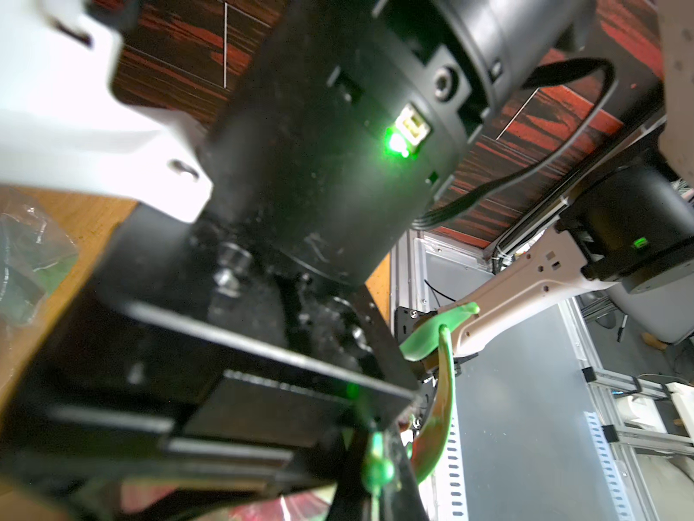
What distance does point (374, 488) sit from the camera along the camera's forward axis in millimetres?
64

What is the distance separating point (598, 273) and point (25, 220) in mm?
577

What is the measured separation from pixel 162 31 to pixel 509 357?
81.1 centimetres

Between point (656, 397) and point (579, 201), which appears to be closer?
point (579, 201)

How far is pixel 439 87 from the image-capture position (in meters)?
0.064

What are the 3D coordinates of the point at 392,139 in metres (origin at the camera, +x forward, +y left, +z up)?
(0.068, -0.011, 0.027)

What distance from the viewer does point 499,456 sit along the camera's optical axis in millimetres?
481

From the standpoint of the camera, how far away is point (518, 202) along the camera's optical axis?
0.634 metres

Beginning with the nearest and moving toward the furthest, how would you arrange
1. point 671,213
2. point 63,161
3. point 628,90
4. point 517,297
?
point 63,161 → point 671,213 → point 517,297 → point 628,90

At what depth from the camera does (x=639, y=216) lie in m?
0.208

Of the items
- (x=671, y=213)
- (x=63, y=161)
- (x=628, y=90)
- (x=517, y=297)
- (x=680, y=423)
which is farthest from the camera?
(x=680, y=423)

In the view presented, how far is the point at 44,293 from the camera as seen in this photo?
0.364 meters

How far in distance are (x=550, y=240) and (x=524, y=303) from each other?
0.215 feet

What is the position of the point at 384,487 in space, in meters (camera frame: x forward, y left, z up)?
(0.064, -0.009, -0.047)

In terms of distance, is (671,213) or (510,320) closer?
(671,213)

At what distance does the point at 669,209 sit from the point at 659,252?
0.098ft

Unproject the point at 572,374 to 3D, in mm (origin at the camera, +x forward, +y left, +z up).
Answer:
(643, -529, -250)

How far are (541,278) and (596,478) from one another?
1.756 ft

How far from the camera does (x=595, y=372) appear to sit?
64.1 cm

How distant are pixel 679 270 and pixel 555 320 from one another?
2.048 ft

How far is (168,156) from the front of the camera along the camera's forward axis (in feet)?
0.208

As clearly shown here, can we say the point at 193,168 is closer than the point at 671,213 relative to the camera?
Yes

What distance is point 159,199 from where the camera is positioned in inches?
2.49
